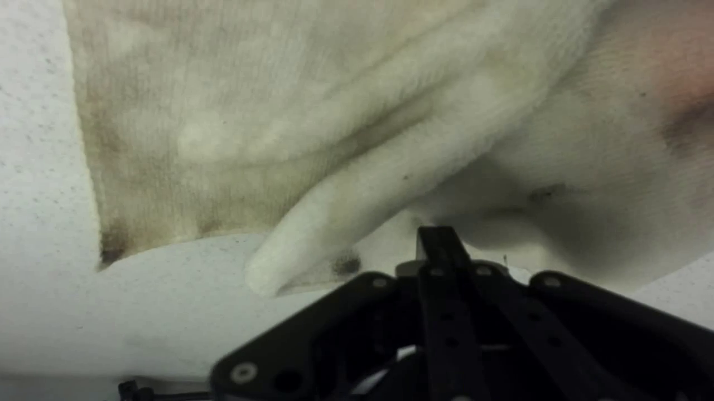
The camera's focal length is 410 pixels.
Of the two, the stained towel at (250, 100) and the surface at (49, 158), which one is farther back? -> the surface at (49, 158)
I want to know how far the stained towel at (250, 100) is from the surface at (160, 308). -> 0.233 metres
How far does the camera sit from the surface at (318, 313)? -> 0.106 metres
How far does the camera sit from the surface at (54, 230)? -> 0.221 metres
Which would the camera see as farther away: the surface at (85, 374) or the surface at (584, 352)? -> the surface at (85, 374)
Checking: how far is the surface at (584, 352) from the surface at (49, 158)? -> 0.204 metres
